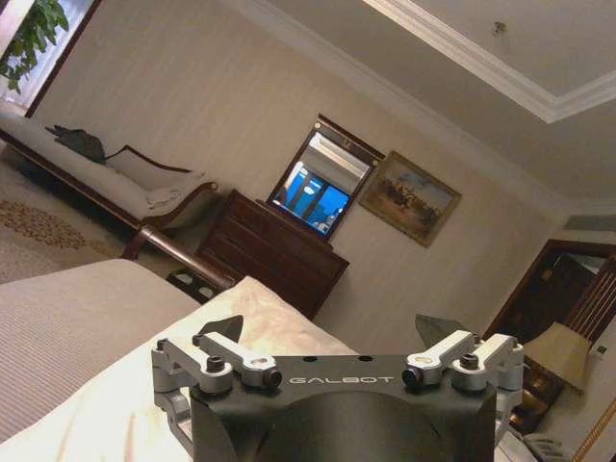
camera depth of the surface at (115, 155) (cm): 346.9
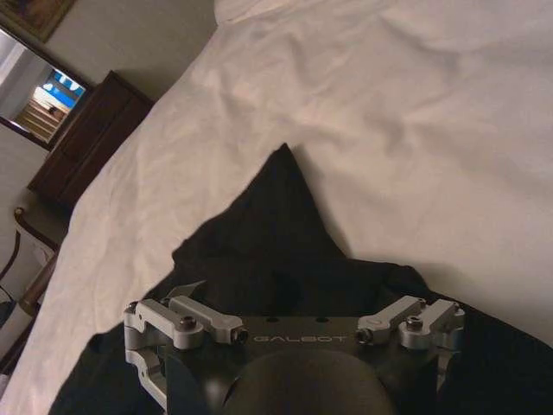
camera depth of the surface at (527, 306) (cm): 14.7
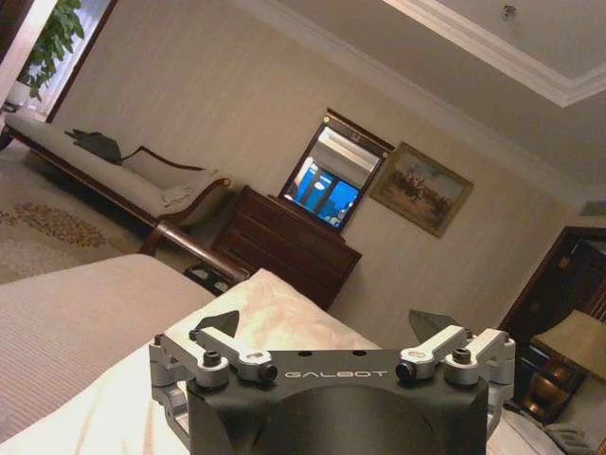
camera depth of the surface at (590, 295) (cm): 291.1
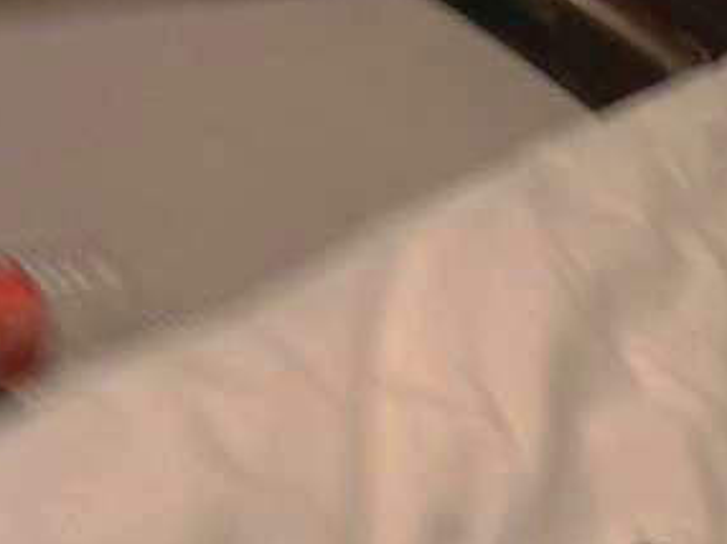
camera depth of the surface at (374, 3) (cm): 138.7
